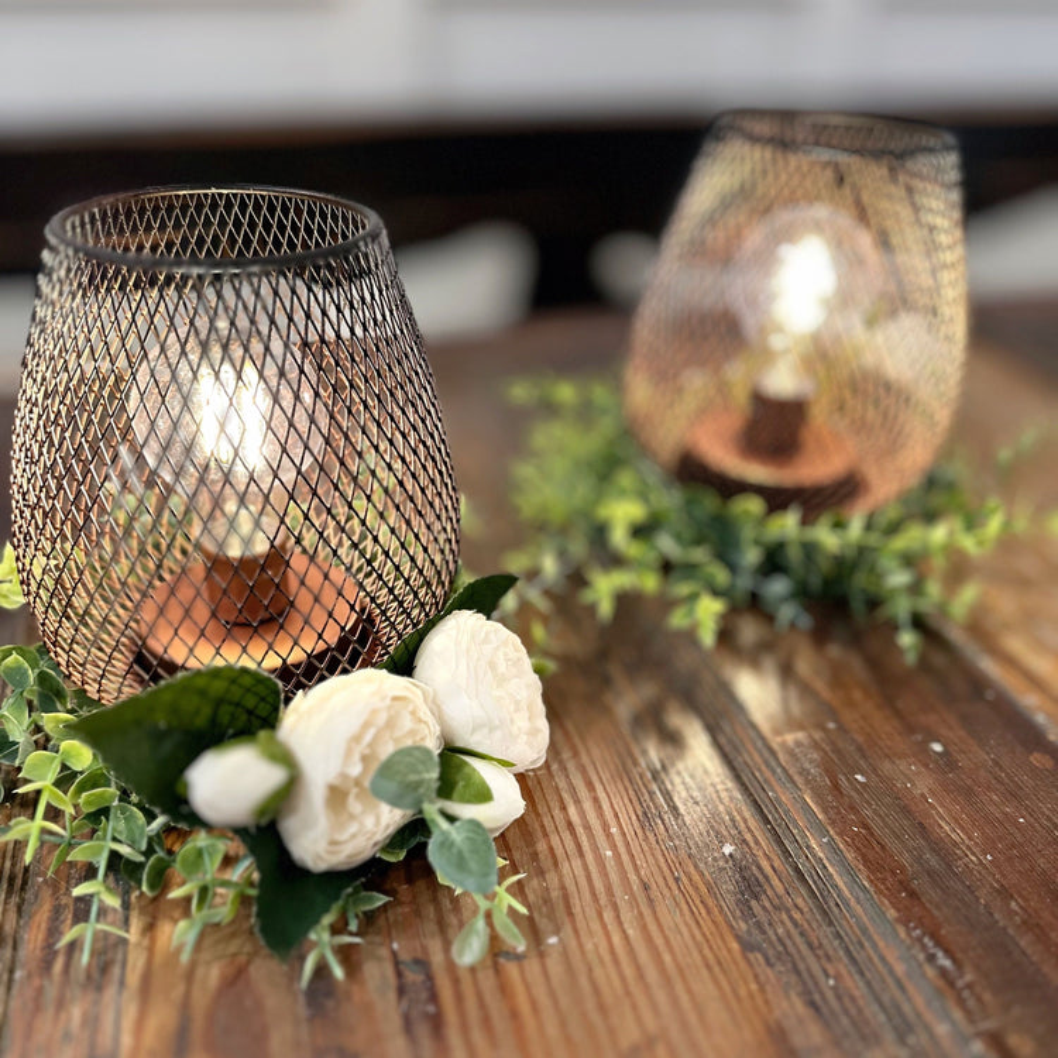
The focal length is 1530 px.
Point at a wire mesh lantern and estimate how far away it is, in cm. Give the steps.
Location: (225, 442)
Edges: (203, 192), (246, 662)
Apparent size = √((246 - 203)² + (662 - 192)²) = 472 px
Actual size ≈ 18.4 cm
Depth = focal length × actual size / apparent size = 1530 × 18.4 / 472 = 59.6 cm
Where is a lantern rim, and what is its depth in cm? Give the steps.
Location: (208, 263)
Edges: (44, 234), (382, 232)
Apparent size = √((382 - 44)² + (234 - 232)²) = 338 px
Actual size ≈ 12.3 cm
Depth = focal length × actual size / apparent size = 1530 × 12.3 / 338 = 55.7 cm
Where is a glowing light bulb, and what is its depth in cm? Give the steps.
Location: (232, 426)
Edges: (201, 308), (263, 553)
Apparent size = √((263 - 201)² + (553 - 308)²) = 253 px
Actual size ≈ 9.7 cm
Depth = focal length × actual size / apparent size = 1530 × 9.7 / 253 = 58.7 cm
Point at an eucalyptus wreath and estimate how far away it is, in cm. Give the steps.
Location: (728, 538)
Edges: (512, 491), (974, 584)
Apparent size = √((974 - 512)² + (584 - 491)²) = 471 px
Actual size ≈ 26.1 cm
Depth = focal length × actual size / apparent size = 1530 × 26.1 / 471 = 84.8 cm
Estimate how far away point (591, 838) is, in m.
0.630
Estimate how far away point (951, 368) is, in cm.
80.6
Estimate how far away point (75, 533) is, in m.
0.592
